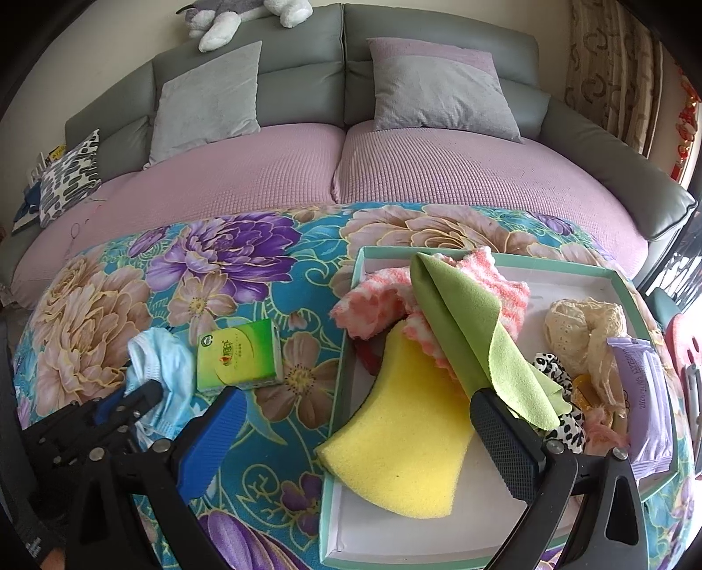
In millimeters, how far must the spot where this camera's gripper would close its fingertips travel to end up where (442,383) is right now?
43

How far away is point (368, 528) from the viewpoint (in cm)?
12.1

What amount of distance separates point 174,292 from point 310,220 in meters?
0.176

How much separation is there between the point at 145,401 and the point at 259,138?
2.132ft

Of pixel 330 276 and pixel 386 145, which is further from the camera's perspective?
pixel 386 145

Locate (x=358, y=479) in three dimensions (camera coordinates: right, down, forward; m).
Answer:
(0.001, 0.075, 0.102)

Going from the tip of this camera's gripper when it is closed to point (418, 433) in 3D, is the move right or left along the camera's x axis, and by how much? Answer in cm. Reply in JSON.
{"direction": "right", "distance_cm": 2.9}

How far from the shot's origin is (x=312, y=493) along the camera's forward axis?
0.137 m

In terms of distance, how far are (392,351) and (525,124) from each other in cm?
102.0

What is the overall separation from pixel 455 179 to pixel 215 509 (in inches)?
19.51

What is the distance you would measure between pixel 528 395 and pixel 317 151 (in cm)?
58.1

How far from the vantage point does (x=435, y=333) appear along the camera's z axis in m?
0.132

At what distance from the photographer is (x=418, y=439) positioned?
4.55 inches

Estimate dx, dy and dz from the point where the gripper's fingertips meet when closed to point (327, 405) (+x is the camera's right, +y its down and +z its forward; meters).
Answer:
(-0.020, 0.028, 0.045)

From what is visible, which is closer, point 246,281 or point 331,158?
point 246,281

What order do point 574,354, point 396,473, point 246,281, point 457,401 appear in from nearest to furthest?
point 396,473, point 457,401, point 574,354, point 246,281

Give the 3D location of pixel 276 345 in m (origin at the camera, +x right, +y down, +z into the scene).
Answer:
(-0.056, 0.026, 0.184)

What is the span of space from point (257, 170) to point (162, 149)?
47.8 cm

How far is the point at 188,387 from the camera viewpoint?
167mm

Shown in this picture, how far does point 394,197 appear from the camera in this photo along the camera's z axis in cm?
37.0

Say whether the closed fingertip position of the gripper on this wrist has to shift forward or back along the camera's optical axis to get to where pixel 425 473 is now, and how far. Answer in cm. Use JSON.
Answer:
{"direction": "back", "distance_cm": 2.0}

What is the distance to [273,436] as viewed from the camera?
16.1 centimetres

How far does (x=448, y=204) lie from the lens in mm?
352

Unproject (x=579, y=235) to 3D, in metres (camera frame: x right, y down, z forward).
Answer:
(0.328, -0.109, 0.282)

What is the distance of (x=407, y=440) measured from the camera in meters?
0.114

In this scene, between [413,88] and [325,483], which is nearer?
[325,483]

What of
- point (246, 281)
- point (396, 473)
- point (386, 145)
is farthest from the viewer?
point (386, 145)
